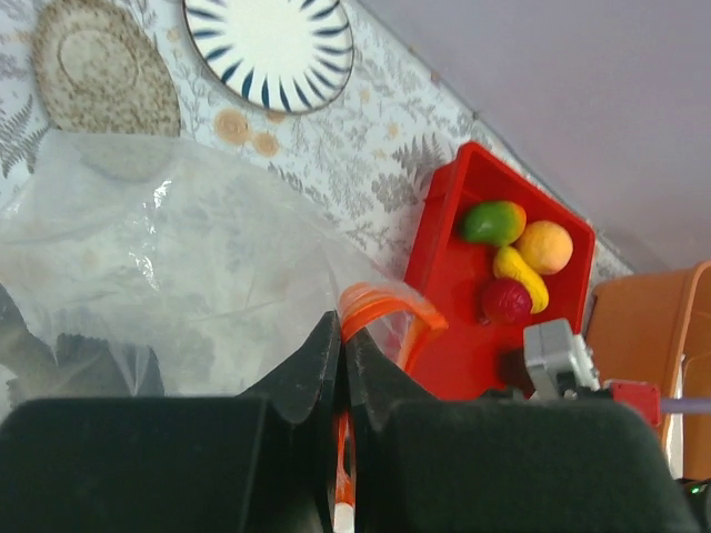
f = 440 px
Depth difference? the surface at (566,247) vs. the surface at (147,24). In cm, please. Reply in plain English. The camera's distance to the surface at (566,247) is greater than its distance to the surface at (147,24) by 18.7 cm.
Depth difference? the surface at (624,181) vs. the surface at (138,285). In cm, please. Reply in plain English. The camera's distance to the surface at (624,181) is greater than its distance to the surface at (138,285) by 26.2 cm.
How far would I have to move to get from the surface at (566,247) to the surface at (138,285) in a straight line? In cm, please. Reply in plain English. The surface at (566,247) and the surface at (138,285) are 55.7 cm apart.
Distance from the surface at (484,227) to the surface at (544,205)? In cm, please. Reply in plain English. From the surface at (544,205) to the surface at (484,227) it is 11.2 cm.
